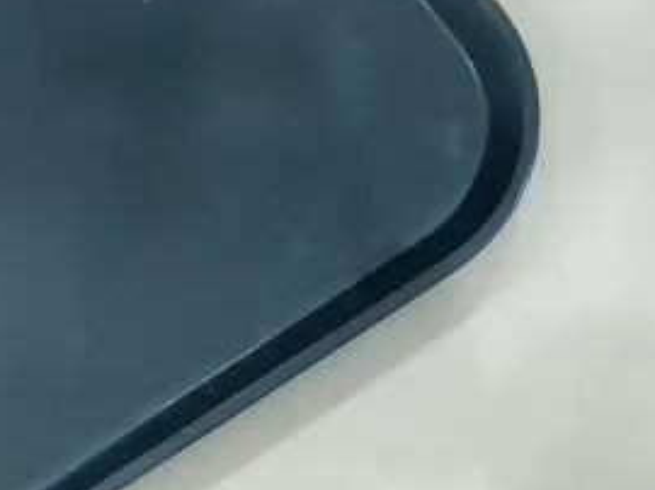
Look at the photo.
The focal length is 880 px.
Can you tell how far the spot at pixel [445, 289] is from the camera?
0.255 meters
I'd like the distance from the camera to the spot at pixel [394, 326].
0.253 meters
I want to know how far the spot at pixel [428, 399] is from the camera.
0.248 meters
How far is the spot at pixel [554, 15] from where the picture was taken?
0.275 meters
